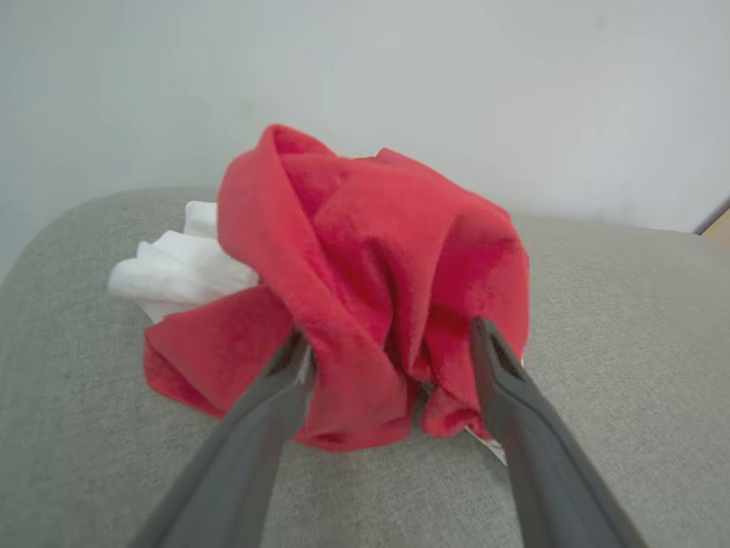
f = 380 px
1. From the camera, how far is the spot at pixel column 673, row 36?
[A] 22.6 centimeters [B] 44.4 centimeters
B
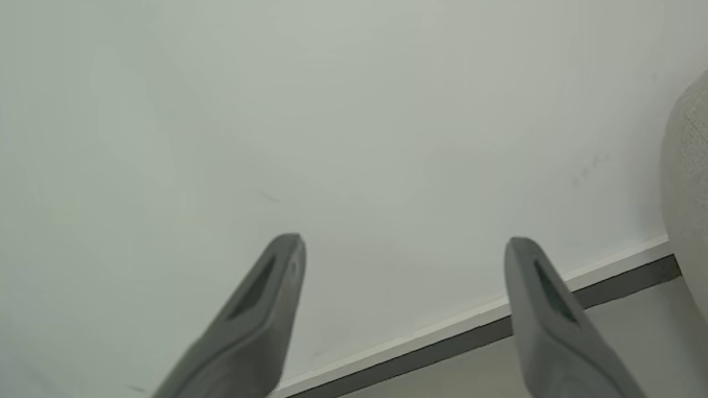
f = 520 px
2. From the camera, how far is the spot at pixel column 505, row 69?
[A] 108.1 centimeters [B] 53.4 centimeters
B
